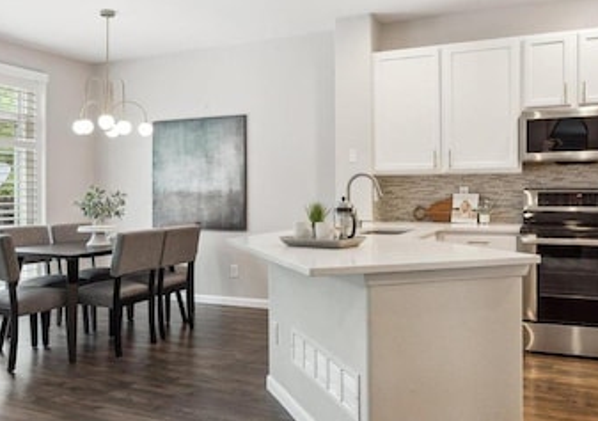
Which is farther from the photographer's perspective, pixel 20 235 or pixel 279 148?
pixel 279 148

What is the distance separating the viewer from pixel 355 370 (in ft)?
7.23

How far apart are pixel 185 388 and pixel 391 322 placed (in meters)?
1.72

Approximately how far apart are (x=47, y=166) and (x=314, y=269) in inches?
197

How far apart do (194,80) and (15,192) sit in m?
2.20

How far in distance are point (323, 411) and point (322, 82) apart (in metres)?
3.67

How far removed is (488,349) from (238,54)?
4.48 meters

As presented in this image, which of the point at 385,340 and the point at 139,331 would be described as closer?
the point at 385,340

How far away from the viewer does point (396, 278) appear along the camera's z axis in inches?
83.9

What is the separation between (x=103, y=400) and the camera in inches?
125

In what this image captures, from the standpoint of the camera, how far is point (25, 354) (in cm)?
413

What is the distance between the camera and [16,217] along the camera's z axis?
18.7 ft

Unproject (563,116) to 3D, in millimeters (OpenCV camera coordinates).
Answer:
(2018, -717, 4173)

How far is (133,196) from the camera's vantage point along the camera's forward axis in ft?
21.4

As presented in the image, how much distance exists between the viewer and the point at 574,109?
413 cm

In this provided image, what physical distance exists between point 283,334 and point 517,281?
1.34 metres

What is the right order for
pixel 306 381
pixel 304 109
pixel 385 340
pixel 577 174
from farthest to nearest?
pixel 304 109 > pixel 577 174 > pixel 306 381 > pixel 385 340

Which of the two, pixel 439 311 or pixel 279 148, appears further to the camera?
pixel 279 148

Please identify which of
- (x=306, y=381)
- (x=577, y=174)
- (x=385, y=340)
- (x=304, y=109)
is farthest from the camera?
(x=304, y=109)

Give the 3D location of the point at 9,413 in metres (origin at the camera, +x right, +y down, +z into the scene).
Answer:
(-1.56, 1.09, 2.99)

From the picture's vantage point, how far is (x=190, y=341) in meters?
4.41

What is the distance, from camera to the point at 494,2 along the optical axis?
452 centimetres

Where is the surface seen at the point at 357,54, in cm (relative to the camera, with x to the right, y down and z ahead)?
(52, -139, 490)
